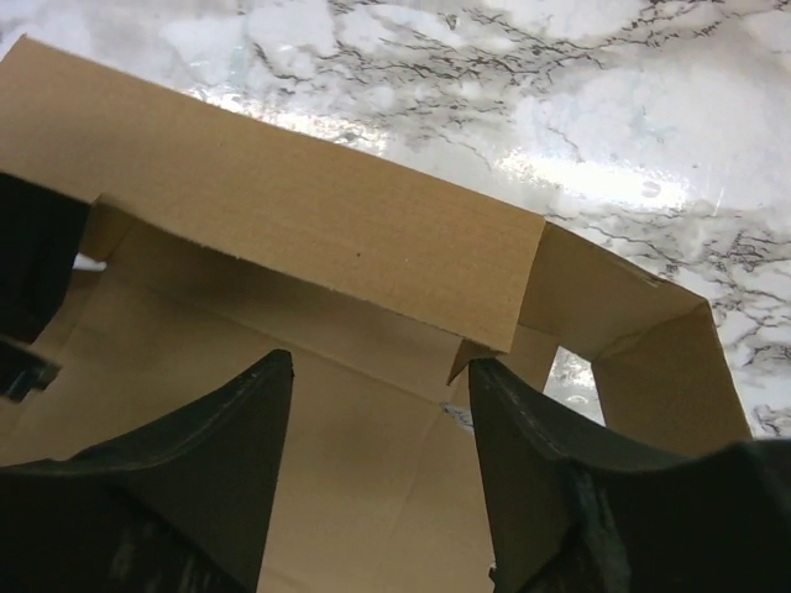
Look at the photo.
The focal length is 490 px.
jaw tip to the cardboard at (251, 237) distance - 5.3 cm.
